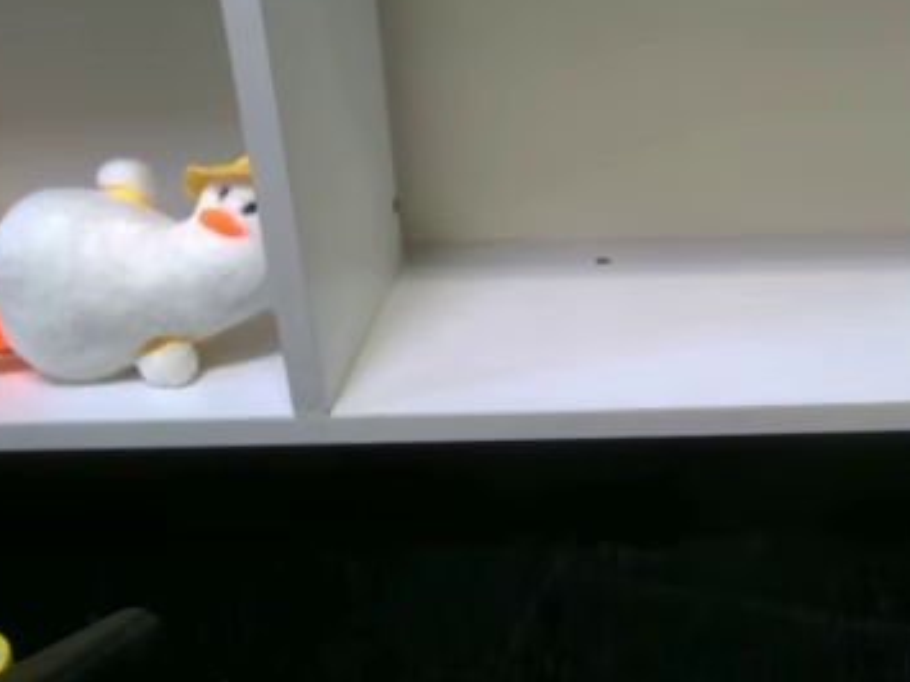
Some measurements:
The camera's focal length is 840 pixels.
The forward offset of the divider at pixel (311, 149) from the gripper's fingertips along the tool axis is 23.3cm.
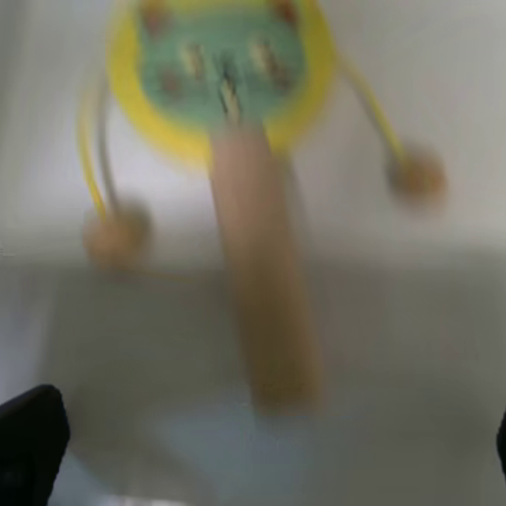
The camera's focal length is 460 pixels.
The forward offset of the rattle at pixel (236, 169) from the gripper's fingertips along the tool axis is 3.5cm.
